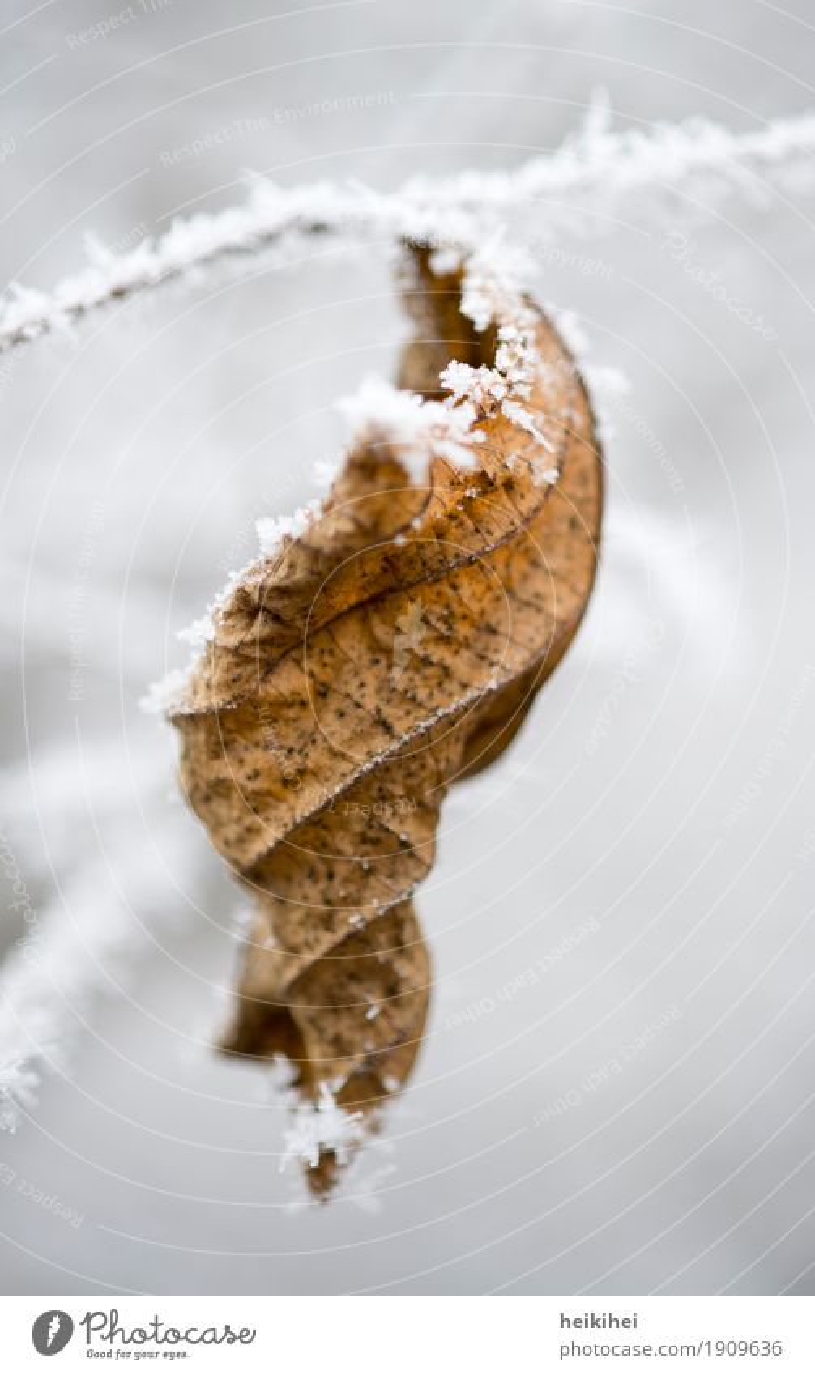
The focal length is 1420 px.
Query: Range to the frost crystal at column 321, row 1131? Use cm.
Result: 10.2 cm.
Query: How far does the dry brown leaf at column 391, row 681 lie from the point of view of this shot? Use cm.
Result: 8.3 cm.
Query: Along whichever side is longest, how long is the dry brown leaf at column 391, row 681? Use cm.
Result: 5.5 cm.
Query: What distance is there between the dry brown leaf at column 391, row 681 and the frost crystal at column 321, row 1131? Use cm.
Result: 3.8 cm.
